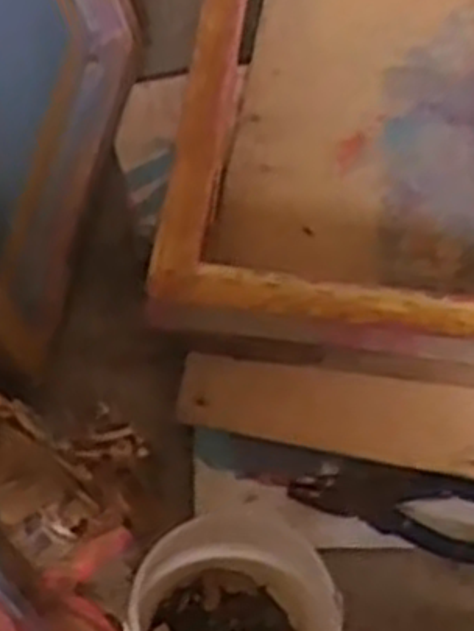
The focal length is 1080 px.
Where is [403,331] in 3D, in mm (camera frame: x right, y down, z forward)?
(118, 12, 771)

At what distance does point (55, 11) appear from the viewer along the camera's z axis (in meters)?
0.876

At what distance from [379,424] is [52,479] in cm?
25.1

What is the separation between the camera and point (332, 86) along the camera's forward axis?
3.106 ft

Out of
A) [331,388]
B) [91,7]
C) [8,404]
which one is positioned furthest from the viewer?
[91,7]

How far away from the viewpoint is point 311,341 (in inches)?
30.72

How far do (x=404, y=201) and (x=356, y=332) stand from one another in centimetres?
16.4

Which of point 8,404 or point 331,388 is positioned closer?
point 8,404

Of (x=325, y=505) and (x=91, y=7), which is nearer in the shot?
(x=325, y=505)

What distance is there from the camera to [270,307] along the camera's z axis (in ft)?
2.479

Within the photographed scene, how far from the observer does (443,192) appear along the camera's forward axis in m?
0.902

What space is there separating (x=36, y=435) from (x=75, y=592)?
124 mm

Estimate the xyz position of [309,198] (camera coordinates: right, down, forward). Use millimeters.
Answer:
(61, -98, 931)

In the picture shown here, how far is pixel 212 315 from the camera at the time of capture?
0.761m

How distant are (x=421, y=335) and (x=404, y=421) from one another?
0.073m

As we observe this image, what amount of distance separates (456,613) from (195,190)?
1.186ft

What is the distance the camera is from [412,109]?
95.8 cm

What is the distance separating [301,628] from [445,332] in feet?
0.757

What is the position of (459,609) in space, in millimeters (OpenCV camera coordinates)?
(159, 211, 762)

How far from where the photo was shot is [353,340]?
781mm

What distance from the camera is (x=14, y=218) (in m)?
0.840

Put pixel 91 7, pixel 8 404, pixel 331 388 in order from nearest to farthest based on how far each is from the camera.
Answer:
pixel 8 404
pixel 331 388
pixel 91 7

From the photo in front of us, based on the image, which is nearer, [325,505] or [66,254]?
[325,505]
